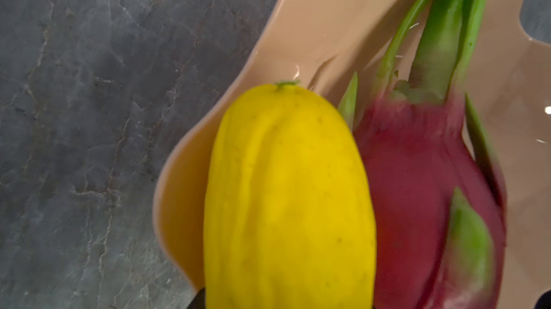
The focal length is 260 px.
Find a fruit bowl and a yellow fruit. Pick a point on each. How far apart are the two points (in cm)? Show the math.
Fruit bowl: pixel (535, 85), depth ≈ 15.1 cm
Yellow fruit: pixel (288, 210), depth ≈ 6.1 cm
Offset in the image plane ≈ 15.6 cm
Depth offset = 15.1 − 6.1 = 9.0 cm
Total distance = √(offset in the image plane² + depth offset²) = √(15.6² + 9.0²) = 18.0 cm
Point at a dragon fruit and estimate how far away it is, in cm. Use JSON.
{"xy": [437, 189], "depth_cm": 9.3}
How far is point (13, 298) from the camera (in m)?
0.123
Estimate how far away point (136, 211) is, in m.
0.136
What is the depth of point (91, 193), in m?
0.129
